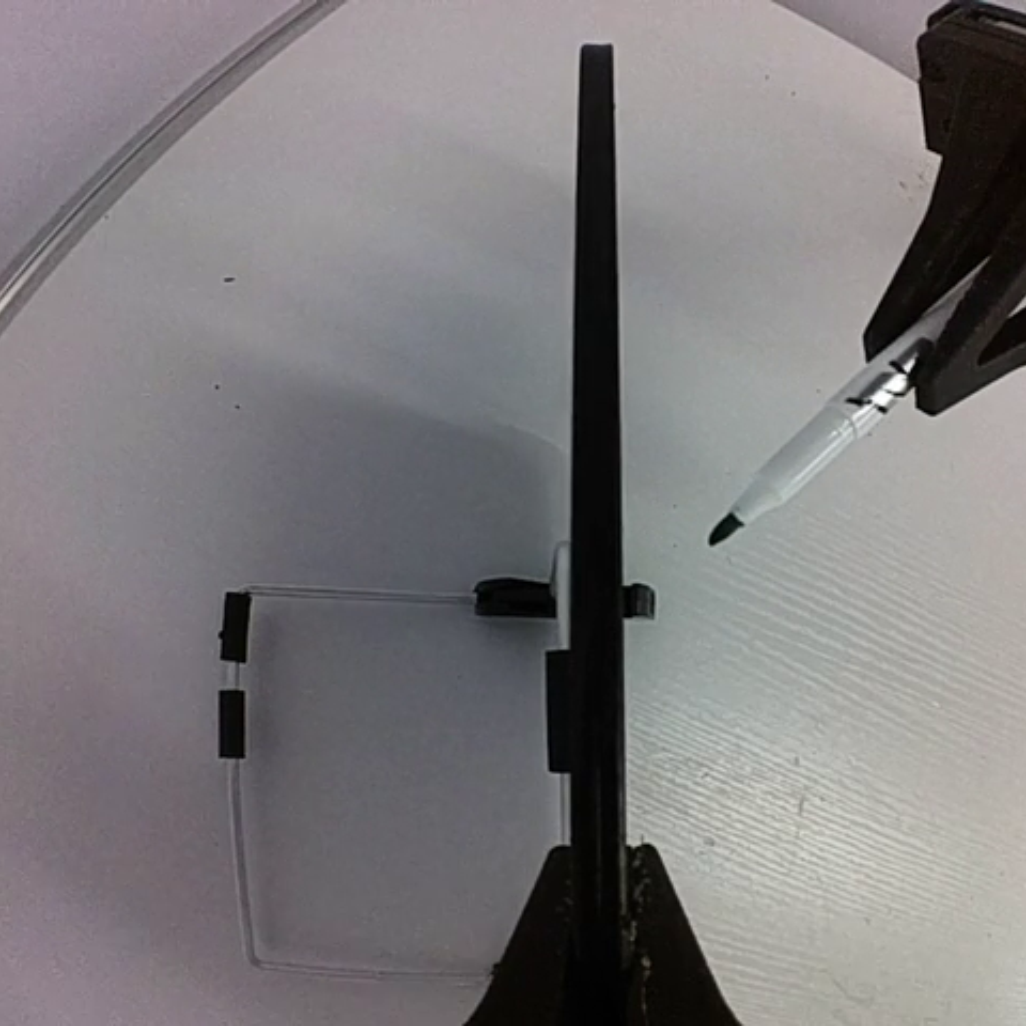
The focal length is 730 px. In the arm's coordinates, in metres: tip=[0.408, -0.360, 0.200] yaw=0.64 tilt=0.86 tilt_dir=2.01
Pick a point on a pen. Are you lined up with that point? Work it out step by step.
Pen: pixel (881, 383)
Going straight down, the gripper lands at: (502, 813)
Error right in the picture ≈ 0.057 m
Error up in the picture ≈ 0.087 m
Picture right, in the arm's axes = (cos(yaw), sin(yaw)) = (cos(0.64), sin(0.64)) = (0.802, 0.597)
Picture up, in the arm's axes = (-sin(yaw), cos(yaw)) = (-0.597, 0.802)
Move = error right × picture right + error up × picture up = 0.057 × (0.802, 0.597) + 0.087 × (-0.597, 0.802) = (-0.006, 0.104) m
New position = tip + move = (0.408, -0.360) + (-0.006, 0.104) = (0.402, -0.256) m
Distance to move = √((-0.006)² + 0.104²) = 0.104 m
Lined up (within 0.02 m)? 0.104 ≥ 0.02, so no
